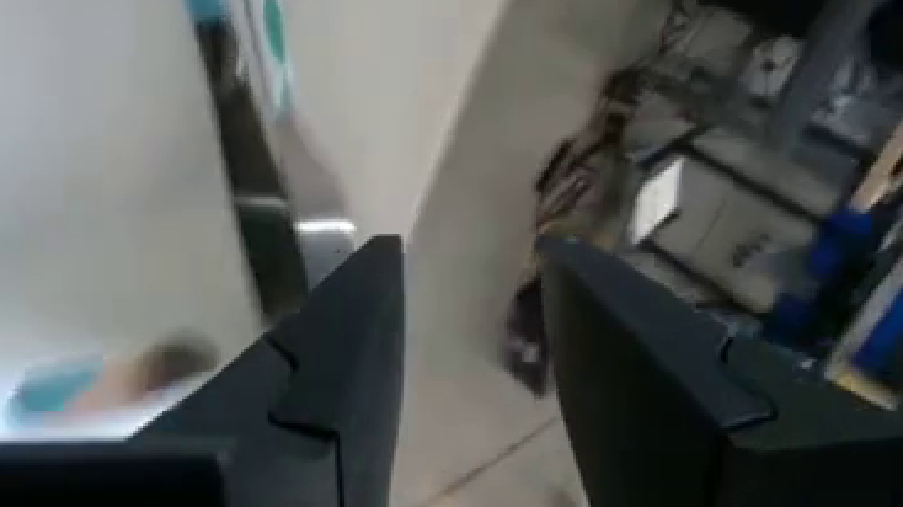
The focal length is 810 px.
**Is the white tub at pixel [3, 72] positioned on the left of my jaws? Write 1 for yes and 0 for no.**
1

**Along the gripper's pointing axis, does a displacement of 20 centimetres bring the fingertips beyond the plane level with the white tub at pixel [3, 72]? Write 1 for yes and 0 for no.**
1

